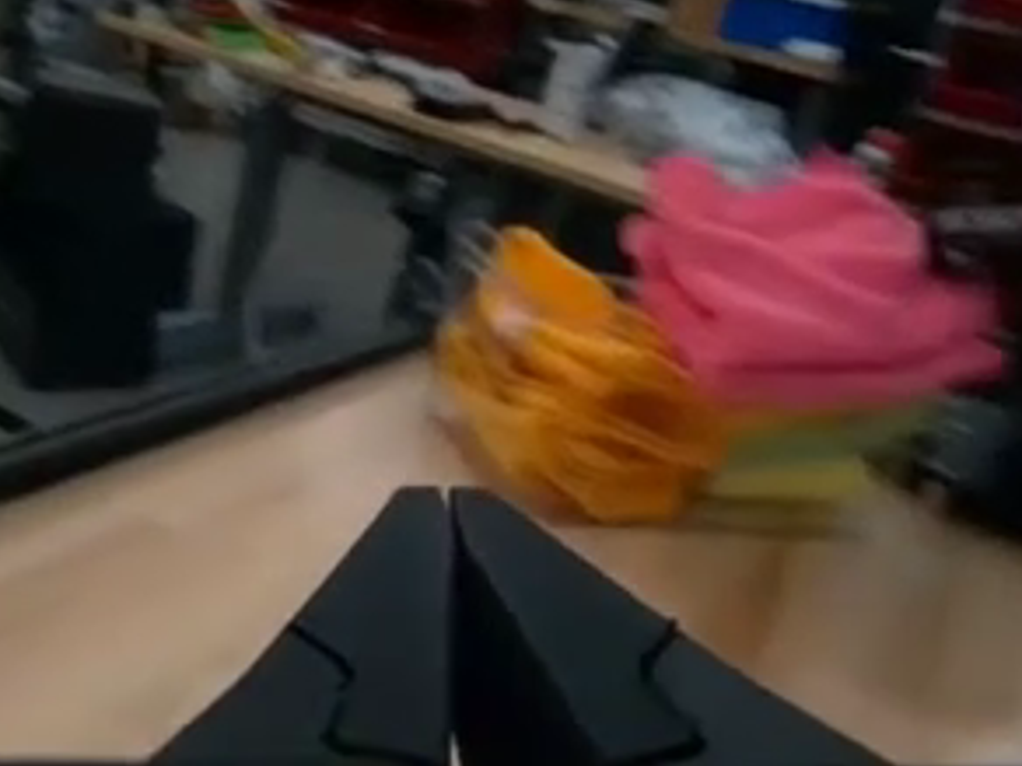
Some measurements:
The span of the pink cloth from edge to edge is 0.153 m.
